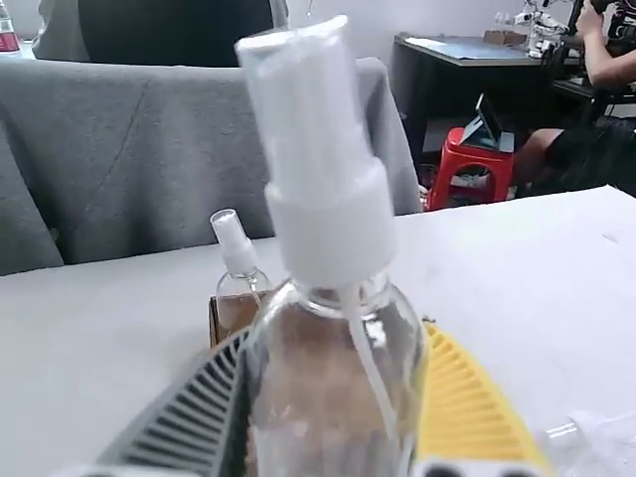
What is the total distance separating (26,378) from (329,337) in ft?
1.281

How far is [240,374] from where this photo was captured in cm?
10.2

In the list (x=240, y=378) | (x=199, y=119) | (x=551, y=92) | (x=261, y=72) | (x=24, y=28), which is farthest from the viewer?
(x=551, y=92)

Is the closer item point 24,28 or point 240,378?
point 240,378

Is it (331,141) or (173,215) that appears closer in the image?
(331,141)

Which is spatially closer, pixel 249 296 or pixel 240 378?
pixel 240 378

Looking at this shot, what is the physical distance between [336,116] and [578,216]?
0.654m

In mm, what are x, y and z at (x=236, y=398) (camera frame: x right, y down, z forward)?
(-18, 33, 94)

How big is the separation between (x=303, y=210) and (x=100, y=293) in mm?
455

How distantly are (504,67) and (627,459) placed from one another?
1814 millimetres

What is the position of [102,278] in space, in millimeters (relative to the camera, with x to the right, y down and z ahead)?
(-240, 43, 498)

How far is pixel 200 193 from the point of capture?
21.37 inches

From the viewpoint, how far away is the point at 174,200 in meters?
0.537

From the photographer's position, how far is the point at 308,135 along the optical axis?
81mm

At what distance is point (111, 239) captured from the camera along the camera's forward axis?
22.26 inches

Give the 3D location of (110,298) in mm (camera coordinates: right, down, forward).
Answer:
(-218, 62, 469)

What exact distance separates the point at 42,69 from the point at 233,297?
1.071ft

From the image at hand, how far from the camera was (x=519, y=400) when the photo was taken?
0.371 meters

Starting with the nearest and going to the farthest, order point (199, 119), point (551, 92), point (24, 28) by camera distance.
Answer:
point (199, 119) → point (24, 28) → point (551, 92)

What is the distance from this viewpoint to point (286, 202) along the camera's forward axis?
89mm

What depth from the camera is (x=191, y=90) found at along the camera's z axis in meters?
0.486

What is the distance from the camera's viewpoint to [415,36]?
6.733 feet

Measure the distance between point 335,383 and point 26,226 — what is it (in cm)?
56.1
